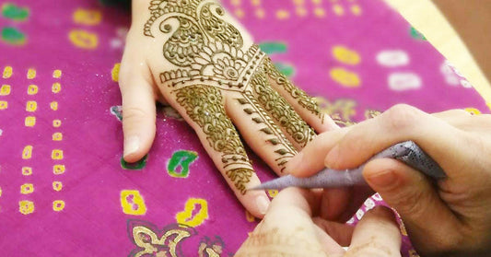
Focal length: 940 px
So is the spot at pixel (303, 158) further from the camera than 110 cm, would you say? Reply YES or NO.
NO
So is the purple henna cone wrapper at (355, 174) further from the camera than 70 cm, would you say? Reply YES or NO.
NO
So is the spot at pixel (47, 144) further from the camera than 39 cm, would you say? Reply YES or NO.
YES
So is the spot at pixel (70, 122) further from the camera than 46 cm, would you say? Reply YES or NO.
YES
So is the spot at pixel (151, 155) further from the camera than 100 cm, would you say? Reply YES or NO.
NO
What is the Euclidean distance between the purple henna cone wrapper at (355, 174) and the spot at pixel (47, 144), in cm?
approx. 26.4 cm
